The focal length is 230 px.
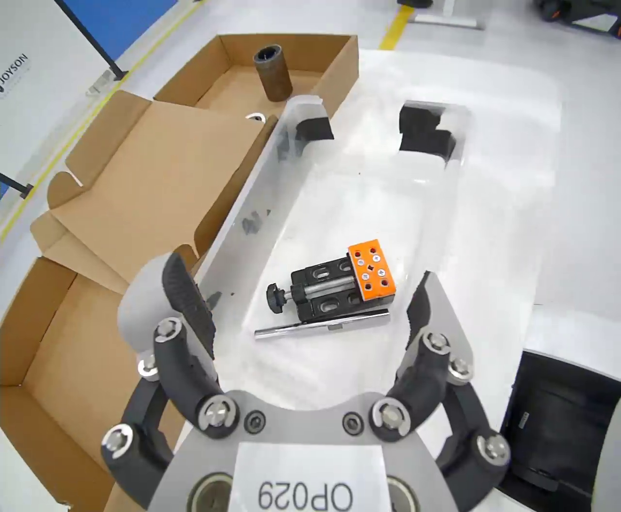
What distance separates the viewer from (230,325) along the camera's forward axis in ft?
0.890

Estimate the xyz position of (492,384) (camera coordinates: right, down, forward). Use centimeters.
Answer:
(18.7, 12.1, 21.3)

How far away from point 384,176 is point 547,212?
19.7 cm

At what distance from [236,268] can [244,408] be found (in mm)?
205

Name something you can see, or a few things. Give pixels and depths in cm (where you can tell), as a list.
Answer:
- thin steel rod (321, 327): 25.3 cm
- clear plastic tray (251, 204)

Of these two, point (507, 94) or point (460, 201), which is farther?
point (507, 94)

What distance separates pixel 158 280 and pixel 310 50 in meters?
0.510

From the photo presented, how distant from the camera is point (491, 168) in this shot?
29.1 cm

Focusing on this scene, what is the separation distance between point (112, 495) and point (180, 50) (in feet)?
9.666

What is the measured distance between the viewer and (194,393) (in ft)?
0.210

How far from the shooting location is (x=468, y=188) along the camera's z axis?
0.943 ft

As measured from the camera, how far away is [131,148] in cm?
38.2

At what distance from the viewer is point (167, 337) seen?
0.076m

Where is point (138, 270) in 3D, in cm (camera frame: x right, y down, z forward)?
(-18.7, 1.2, 26.4)

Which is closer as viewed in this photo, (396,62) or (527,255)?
(527,255)

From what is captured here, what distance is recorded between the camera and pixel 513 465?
451mm

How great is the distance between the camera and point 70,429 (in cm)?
27.8

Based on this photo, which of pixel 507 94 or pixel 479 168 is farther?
pixel 507 94
